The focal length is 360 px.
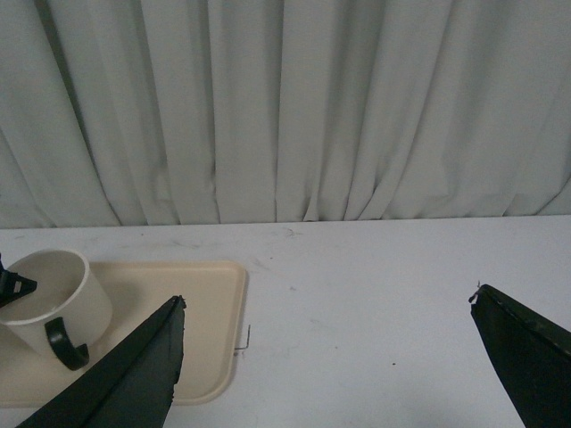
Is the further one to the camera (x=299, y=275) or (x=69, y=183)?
(x=69, y=183)

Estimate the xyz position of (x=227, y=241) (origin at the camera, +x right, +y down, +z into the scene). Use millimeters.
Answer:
(-96, 38, 588)

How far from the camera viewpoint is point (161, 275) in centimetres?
51.4

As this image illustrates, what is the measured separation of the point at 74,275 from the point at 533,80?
648mm

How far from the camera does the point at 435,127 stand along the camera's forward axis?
20.80 inches

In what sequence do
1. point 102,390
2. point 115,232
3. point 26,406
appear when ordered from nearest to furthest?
point 102,390 < point 26,406 < point 115,232

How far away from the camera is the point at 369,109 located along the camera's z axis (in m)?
0.500

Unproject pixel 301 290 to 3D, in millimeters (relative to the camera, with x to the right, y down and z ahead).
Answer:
(21, 99, 489)

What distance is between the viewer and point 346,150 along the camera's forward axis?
550 mm

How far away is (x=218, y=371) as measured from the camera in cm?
37.8

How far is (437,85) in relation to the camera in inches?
19.30

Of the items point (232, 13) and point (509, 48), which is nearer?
point (232, 13)

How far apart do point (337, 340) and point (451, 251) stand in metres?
0.267

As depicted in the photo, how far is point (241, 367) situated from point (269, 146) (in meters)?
0.311

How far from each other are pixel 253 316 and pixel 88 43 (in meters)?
0.409

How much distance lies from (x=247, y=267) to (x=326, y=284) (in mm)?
121

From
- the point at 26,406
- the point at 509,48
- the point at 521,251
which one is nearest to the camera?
the point at 26,406

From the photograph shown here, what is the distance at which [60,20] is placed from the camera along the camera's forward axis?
0.444 metres

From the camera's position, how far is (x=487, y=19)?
0.453 m

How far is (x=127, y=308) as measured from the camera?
1.507 feet

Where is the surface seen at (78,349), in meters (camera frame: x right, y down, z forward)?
(-0.210, 0.134, 0.357)

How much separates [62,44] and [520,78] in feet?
2.022

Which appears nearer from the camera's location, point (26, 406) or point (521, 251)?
point (26, 406)
